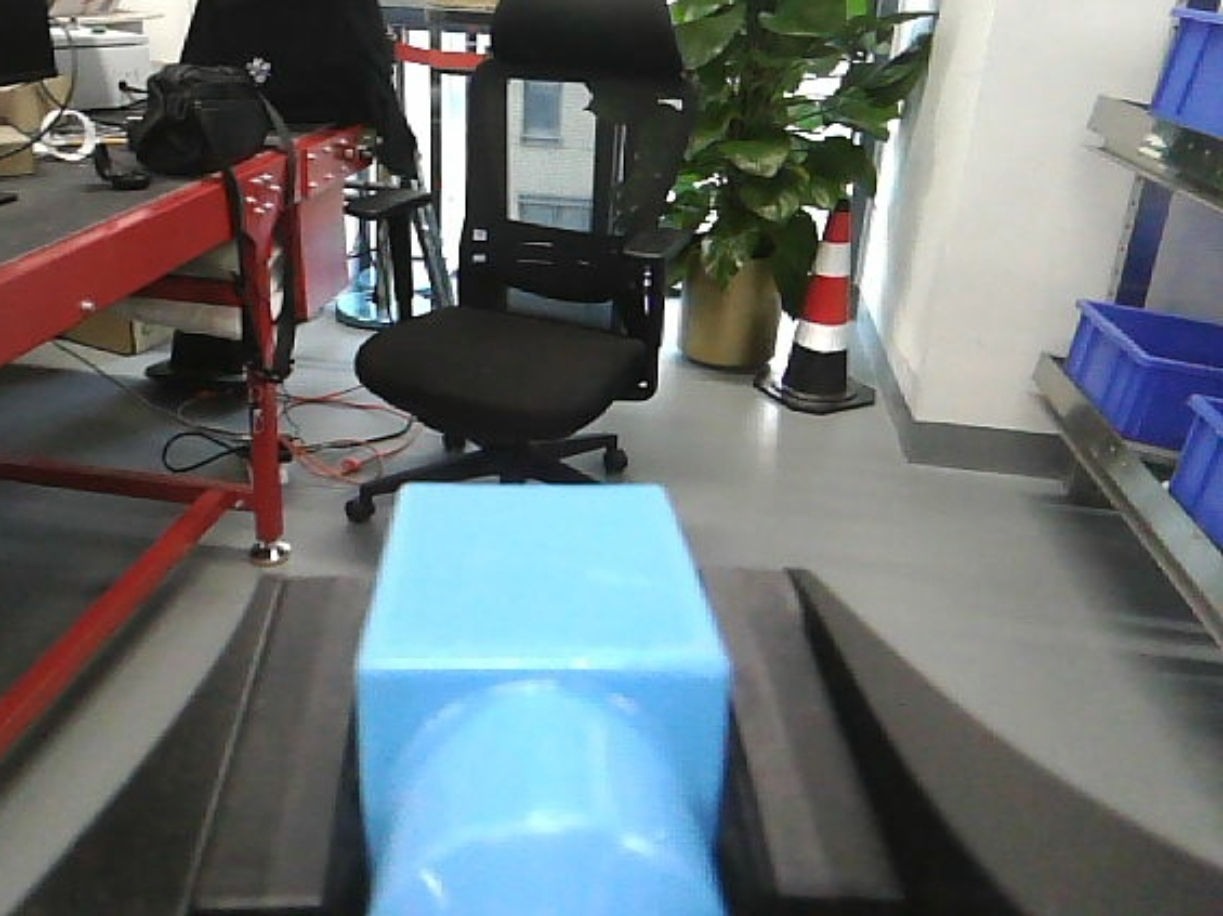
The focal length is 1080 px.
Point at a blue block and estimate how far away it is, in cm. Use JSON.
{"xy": [542, 626], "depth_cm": 8.5}
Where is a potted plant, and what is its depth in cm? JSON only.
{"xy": [793, 70], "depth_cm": 260.6}
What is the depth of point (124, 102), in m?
2.25
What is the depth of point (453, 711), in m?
0.08
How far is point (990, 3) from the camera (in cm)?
209.1
